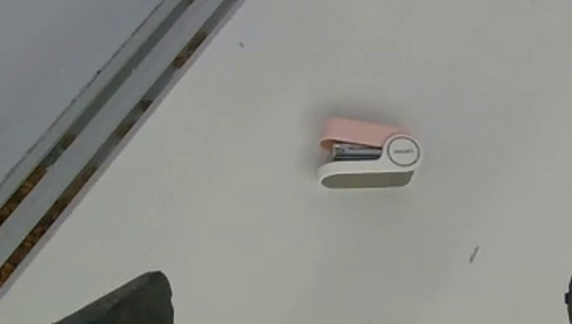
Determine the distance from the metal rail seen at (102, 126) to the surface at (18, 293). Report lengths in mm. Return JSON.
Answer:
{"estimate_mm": 117}
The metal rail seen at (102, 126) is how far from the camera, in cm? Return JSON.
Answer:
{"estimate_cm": 45.8}
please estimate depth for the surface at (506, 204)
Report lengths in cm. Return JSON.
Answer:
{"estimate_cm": 43.4}
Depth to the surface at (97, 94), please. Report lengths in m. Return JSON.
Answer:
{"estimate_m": 0.469}
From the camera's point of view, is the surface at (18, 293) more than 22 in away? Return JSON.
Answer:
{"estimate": false}
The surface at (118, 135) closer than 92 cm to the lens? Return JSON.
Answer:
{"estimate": true}
